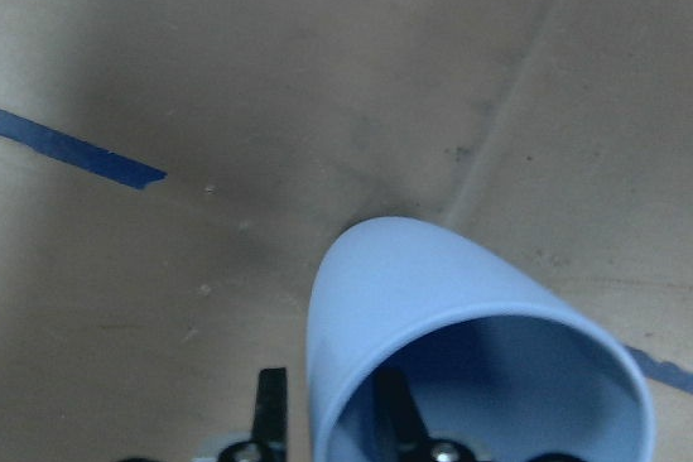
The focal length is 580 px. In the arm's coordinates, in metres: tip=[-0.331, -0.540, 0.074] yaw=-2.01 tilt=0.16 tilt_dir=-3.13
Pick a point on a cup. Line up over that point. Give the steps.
Cup: at (514, 378)
Where the gripper would land: (310, 287)
Offset right in the picture ≈ 0.058 m
Offset up in the picture ≈ -0.009 m
Picture right, in the arm's axes = (cos(yaw), sin(yaw)) = (cos(-2.01), sin(-2.01)) = (-0.425, -0.905)
Picture up, in the arm's axes = (-sin(yaw), cos(yaw)) = (0.905, -0.425)
Move = offset right × picture right + offset up × picture up = 0.058 × (-0.425, -0.905) + (-0.009) × (0.905, -0.425) = (-0.033, -0.049) m
Target = tip + move = (-0.331, -0.540) + (-0.033, -0.049) = (-0.364, -0.589) m
Length of the move = √((-0.033)² + (-0.049)²) = 0.059 m
Lined up before the move (within 0.02 m)? 0.059 ≥ 0.02, so no
